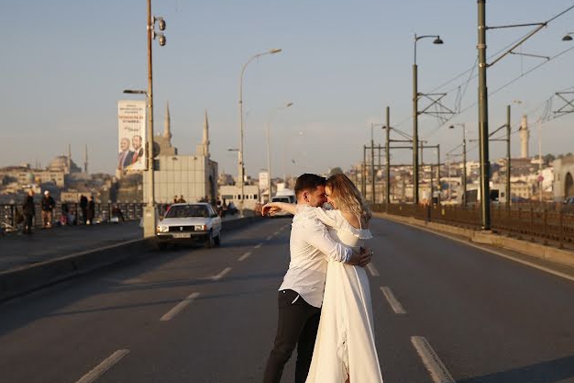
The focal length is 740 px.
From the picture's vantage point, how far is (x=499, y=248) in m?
24.9

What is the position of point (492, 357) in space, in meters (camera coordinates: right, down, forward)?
(2.09, 1.68, 7.44)

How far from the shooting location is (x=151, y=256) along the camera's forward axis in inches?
921

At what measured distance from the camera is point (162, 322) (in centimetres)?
1014

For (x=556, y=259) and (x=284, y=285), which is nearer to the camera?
(x=284, y=285)

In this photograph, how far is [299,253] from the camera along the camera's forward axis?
5.17 meters

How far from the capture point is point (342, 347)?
5.04 meters

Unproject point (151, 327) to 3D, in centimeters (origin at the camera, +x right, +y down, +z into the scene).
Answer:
(-178, 178, 977)

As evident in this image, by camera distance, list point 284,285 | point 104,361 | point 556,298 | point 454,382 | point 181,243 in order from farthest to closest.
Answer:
1. point 181,243
2. point 556,298
3. point 104,361
4. point 454,382
5. point 284,285

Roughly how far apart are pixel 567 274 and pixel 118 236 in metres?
19.8

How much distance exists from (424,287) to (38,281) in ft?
25.5

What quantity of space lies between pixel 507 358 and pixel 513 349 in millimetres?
488

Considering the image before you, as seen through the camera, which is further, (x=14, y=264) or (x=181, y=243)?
(x=181, y=243)

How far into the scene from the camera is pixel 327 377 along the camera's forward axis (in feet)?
16.4

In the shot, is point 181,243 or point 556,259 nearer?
point 556,259

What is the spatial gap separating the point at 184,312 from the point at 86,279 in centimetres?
622

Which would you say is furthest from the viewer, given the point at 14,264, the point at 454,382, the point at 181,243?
the point at 181,243

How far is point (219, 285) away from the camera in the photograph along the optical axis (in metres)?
14.5

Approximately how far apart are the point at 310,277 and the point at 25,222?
30.3m

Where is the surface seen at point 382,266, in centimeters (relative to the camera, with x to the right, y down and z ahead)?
(229, 180, 1768)

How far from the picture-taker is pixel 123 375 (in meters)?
6.99

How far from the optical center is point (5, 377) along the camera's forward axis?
7.08 m

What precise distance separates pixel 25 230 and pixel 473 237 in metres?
19.2
